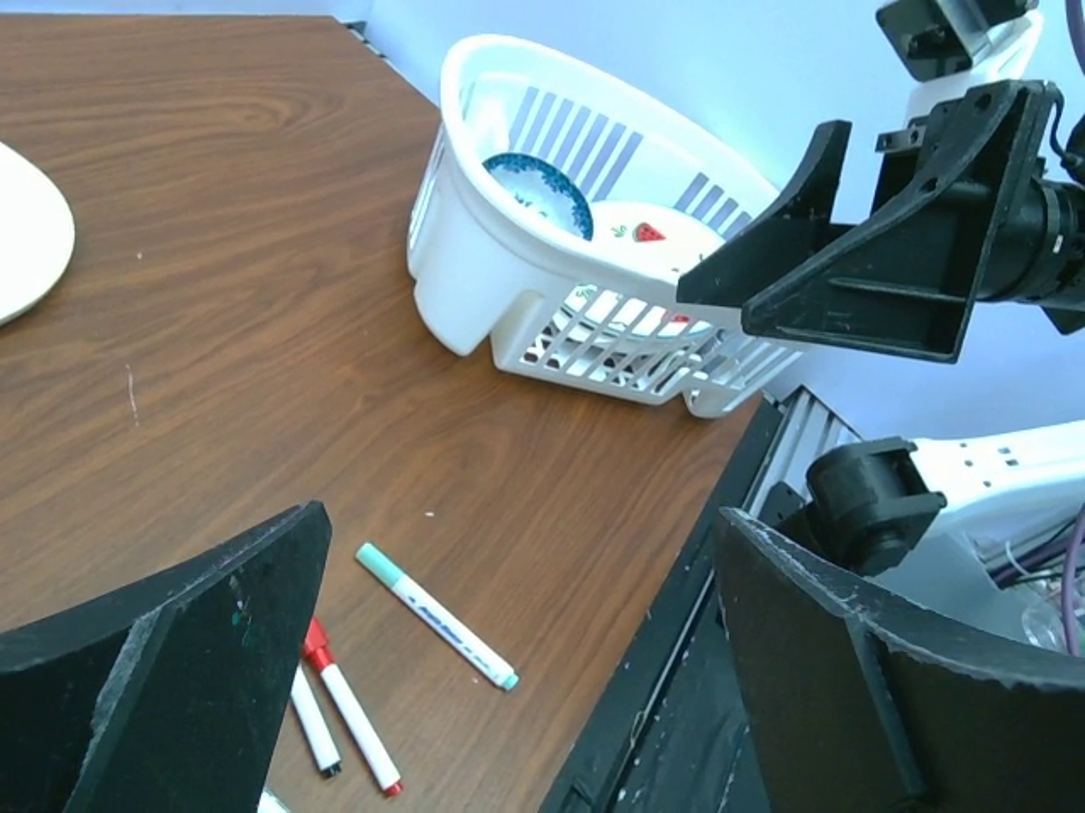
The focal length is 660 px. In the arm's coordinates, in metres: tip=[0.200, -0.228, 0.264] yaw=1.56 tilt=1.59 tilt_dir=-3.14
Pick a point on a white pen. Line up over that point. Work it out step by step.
White pen: at (322, 746)
Where the gripper would land: (294, 788)
Gap right in the picture ≈ 0.008 m
Gap up in the picture ≈ 0.018 m
Picture right, in the arm's axes = (cos(yaw), sin(yaw)) = (cos(1.56), sin(1.56)) = (0.011, 1.000)
Picture up, in the arm's axes = (-sin(yaw), cos(yaw)) = (-1.000, 0.011)
Move = gap right * picture right + gap up * picture up = 0.008 * (0.011, 1.000) + 0.018 * (-1.000, 0.011) = (-0.018, 0.008) m
Goal = tip + move = (0.200, -0.228) + (-0.018, 0.008) = (0.182, -0.220) m
Length of the move = sqrt((-0.018)^2 + 0.008^2) = 0.01970 m
Already lined up (within 0.02 m)? 0.01970 < 0.02, so yes
